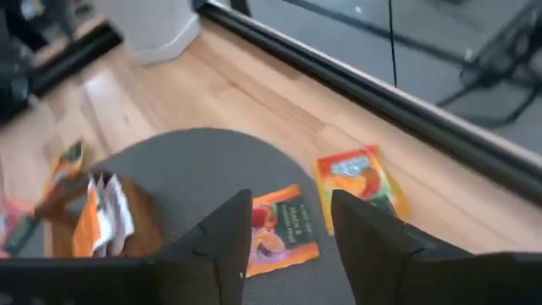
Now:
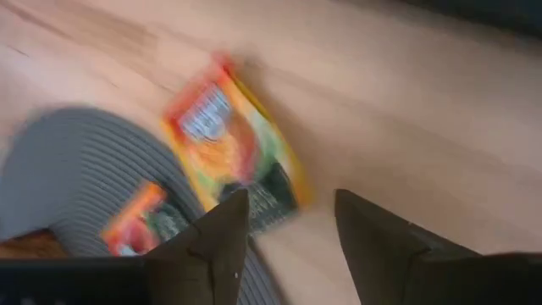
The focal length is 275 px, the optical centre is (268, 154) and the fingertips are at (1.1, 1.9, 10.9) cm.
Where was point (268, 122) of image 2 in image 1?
[387, 179]
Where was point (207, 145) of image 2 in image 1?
[343, 178]
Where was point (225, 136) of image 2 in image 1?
[359, 177]
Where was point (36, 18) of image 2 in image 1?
[243, 89]
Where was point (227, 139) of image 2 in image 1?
[359, 178]
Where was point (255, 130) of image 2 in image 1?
[381, 178]
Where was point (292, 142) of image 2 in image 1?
[398, 192]
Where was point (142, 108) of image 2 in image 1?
[301, 154]
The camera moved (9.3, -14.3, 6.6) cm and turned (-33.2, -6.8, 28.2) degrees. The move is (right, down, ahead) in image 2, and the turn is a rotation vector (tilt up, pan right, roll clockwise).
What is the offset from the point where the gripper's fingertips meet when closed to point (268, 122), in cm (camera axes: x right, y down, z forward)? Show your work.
Same point in image 1: (387, 179)
Lens distortion: small
Without the rotation = (387, 179) rotated by (33.2, 6.8, -28.2) degrees = (408, -82)
Shift in y = -82 - 122 = -204 px
Pixels from centre = -82 - 154 = -236 px
Depth = (focal length * move down - pixels from centre * move ahead) / shift = (275 * (-14.3) - (-236) * 6.6) / (-204) = (-3932.5 - (-1557.6)) / (-204) = -2374.9 / (-204) = 11.6 cm
Right of the camera = (x - centre x) * depth / focal length = (268 - 268) * 11.6 / 275 = 0.0 cm
Down from the camera = (y - centre y) * depth / focal length = (122 - 154) * 11.6 / 275 = -1.3 cm
From the fingertips = (right, down, depth) - fingertips = (0.0, -1.3, 11.6) - (1.1, 1.9, 10.9) = (-1.1, -3.2, 0.7) cm
If I closed now, would that point be between the fingertips? no
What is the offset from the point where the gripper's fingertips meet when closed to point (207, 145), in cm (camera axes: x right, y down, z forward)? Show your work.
Same point in image 1: (343, 178)
Lens distortion: small
Without the rotation = (343, 178) rotated by (33.2, 6.8, -28.2) degrees = (354, -50)
Shift in y = -50 - 145 = -195 px
Pixels from centre = -50 - 154 = -204 px
Depth = (focal length * move down - pixels from centre * move ahead) / shift = (275 * (-14.3) - (-204) * 6.6) / (-195) = (-3932.5 - (-1346.4)) / (-195) = -2586.1 / (-195) = 13.3 cm
Right of the camera = (x - centre x) * depth / focal length = (207 - 268) * 13.3 / 275 = -3.0 cm
Down from the camera = (y - centre y) * depth / focal length = (145 - 154) * 13.3 / 275 = -0.4 cm
From the fingertips = (right, down, depth) - fingertips = (-3.0, -0.4, 13.3) - (1.1, 1.9, 10.9) = (-4.1, -2.3, 2.4) cm
If I closed now, would that point be between the fingertips? no
